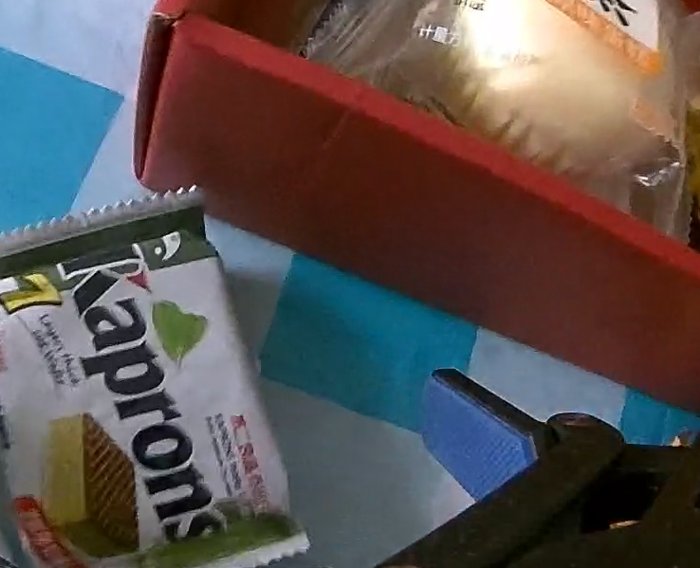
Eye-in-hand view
[request] what depth is the flat white-and-green foil wafer packet at (128,392) at
[reply] 14 cm
[request] Locate the red cardboard box and estimate the distance from the camera (centimeters).
[reply] (438,235), 15 cm
[request] I want to know how far the spot at pixel (485,427) is from the camera.
[reply] 12 cm
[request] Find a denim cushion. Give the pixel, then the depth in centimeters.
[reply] I can't see the denim cushion here.
[request] Work out how far the spot at pixel (149,375) is from the camera's viewpoint.
[reply] 14 cm
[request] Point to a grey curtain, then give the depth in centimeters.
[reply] I can't tell, because I don't see any grey curtain.
